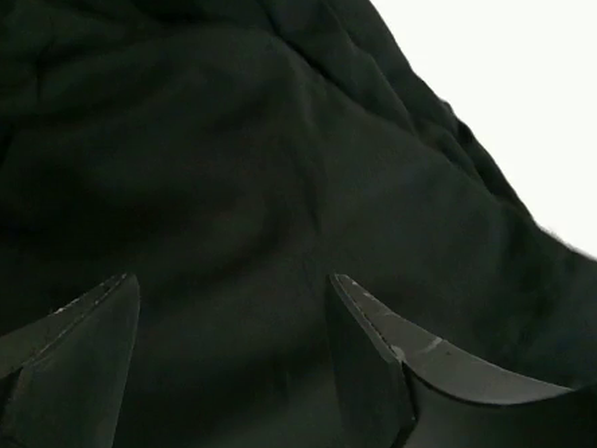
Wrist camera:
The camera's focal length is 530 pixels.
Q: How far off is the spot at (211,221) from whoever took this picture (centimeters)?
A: 19.8 centimetres
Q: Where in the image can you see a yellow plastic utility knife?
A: not in this picture
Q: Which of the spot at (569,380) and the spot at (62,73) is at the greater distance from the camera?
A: the spot at (569,380)
